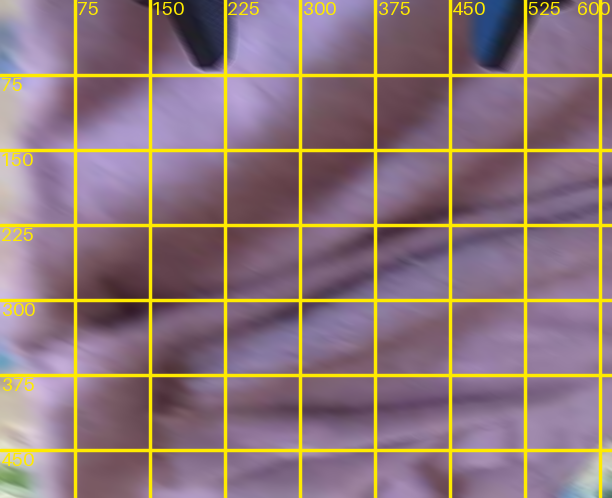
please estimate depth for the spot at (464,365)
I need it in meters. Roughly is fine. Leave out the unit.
0.28
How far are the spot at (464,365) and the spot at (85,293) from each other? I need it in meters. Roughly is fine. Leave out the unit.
0.19
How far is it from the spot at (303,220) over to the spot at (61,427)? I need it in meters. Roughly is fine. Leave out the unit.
0.11
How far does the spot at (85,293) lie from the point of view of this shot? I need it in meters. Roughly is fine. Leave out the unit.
0.16
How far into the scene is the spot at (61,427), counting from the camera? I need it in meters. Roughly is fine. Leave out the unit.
0.17
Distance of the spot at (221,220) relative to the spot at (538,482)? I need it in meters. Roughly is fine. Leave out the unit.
0.31
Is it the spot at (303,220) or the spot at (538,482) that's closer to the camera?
spot at (303,220)
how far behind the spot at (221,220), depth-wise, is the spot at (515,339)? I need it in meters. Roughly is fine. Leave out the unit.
0.11
